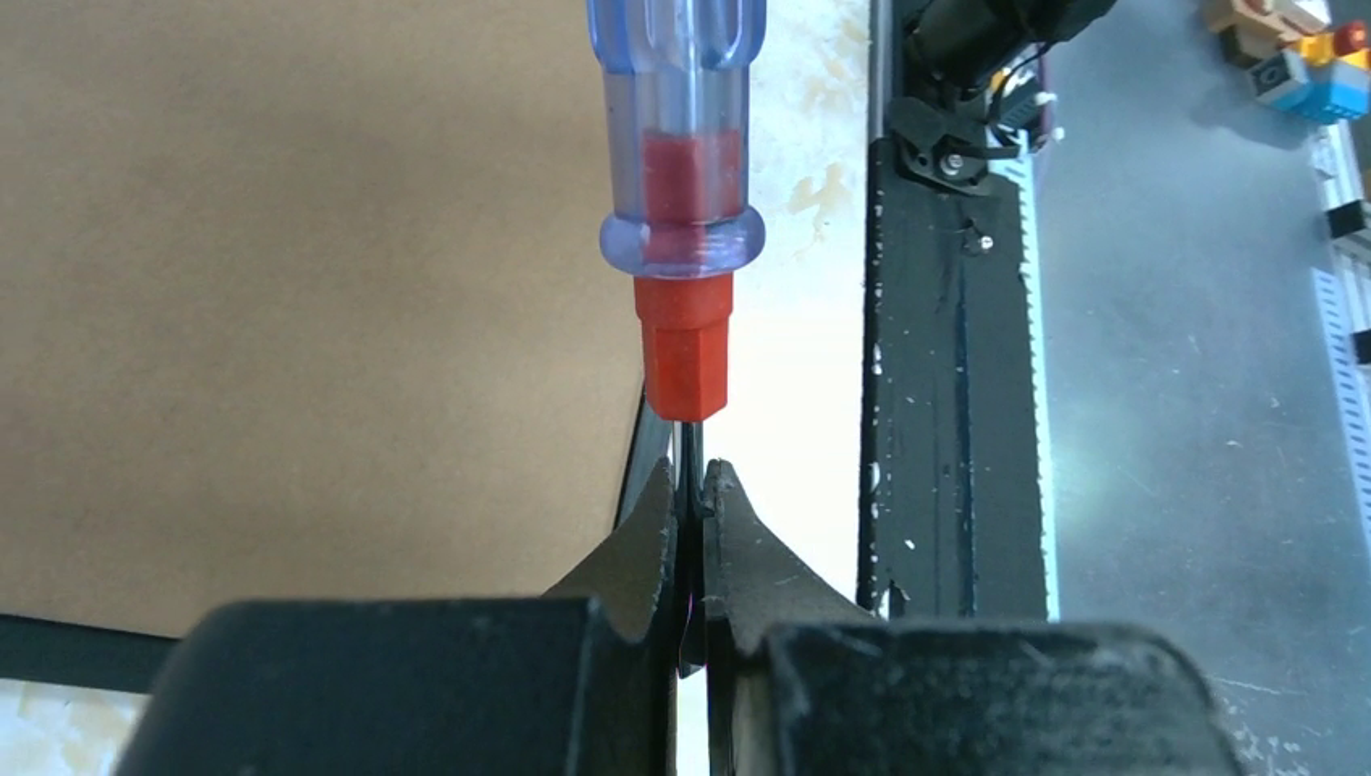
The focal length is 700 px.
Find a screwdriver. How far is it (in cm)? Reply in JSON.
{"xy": [683, 233], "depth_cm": 8.0}
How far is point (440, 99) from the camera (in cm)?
30.8
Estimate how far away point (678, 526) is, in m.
0.11
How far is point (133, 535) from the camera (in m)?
0.22
